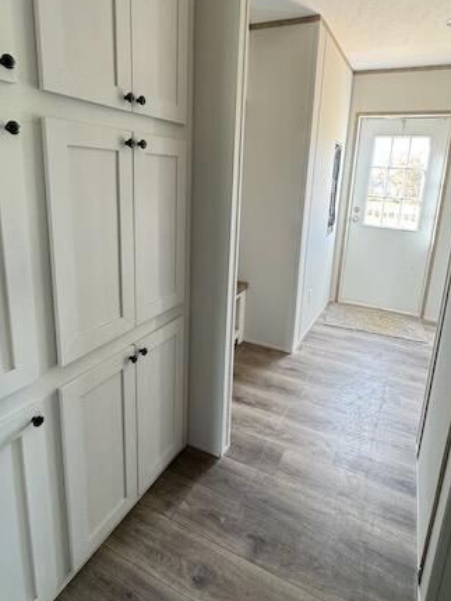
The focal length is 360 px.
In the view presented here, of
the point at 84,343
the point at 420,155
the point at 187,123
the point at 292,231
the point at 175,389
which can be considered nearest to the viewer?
the point at 84,343

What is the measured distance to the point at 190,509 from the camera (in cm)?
172

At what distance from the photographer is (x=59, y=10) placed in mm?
832

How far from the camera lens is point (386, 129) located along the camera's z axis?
3.37 m

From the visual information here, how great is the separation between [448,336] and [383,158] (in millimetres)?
2571

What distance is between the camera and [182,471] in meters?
1.91

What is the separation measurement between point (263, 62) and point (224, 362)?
2.14 m

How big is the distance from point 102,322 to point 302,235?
185cm

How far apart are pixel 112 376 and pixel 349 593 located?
45.1 inches

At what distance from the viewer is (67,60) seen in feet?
2.91

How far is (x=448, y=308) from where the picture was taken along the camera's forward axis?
1683 millimetres

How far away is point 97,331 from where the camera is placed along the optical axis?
1.22m

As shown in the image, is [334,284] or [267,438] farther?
[334,284]

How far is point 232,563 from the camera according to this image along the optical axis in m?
1.52

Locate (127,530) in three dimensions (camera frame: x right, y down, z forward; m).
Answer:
(-0.39, 0.91, 1.63)

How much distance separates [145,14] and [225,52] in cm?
35

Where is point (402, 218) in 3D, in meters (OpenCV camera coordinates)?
(1.81, -0.85, 3.57)

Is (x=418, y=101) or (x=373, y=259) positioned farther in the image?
(x=373, y=259)

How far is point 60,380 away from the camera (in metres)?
1.15

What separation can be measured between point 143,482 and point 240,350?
1482 millimetres

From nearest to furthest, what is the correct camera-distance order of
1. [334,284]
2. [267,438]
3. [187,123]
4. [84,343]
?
[84,343] → [187,123] → [267,438] → [334,284]

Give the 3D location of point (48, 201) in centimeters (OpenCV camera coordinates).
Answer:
(-47, -27, 94)

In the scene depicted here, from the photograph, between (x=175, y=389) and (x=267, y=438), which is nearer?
(x=175, y=389)
